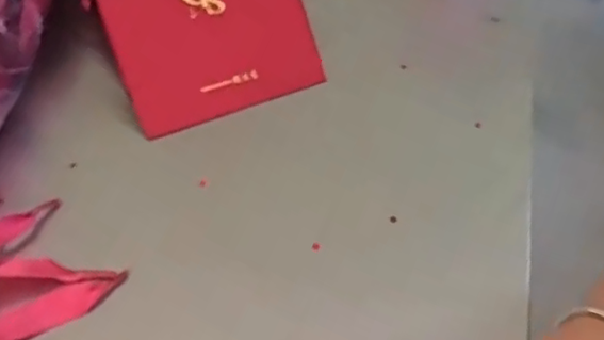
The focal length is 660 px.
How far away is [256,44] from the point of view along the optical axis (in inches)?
19.35

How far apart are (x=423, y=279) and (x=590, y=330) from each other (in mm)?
228

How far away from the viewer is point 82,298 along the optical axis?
38.4 cm

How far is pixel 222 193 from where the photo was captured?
1.793ft

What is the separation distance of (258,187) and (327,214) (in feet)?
0.20

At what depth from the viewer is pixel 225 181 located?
1.785ft

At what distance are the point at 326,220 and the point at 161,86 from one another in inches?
6.90

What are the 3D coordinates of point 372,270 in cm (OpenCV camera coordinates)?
(5.9, 8.2, 55.0)

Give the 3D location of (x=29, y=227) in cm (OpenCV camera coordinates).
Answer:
(-16.4, 3.4, 41.4)

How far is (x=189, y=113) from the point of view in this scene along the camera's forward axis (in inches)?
18.50

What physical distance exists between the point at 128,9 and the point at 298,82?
0.13 meters

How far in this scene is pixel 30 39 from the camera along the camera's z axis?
475mm

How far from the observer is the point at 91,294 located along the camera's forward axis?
386 millimetres

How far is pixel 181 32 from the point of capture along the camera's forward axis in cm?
47.2

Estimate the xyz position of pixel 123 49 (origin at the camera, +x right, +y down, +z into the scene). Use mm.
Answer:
(-126, -86, 469)

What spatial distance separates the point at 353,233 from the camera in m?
0.55

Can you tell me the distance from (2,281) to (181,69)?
176mm

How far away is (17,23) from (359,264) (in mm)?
317
